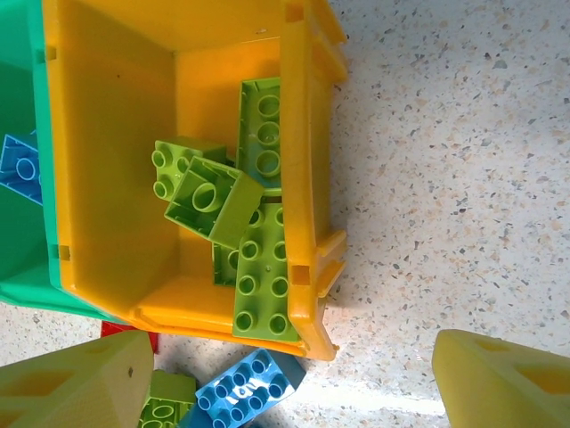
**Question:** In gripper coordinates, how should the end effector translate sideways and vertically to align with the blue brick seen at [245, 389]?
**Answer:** Left by 2.6 cm, down by 11.0 cm

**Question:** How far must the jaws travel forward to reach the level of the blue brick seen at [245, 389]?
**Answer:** 7.1 cm

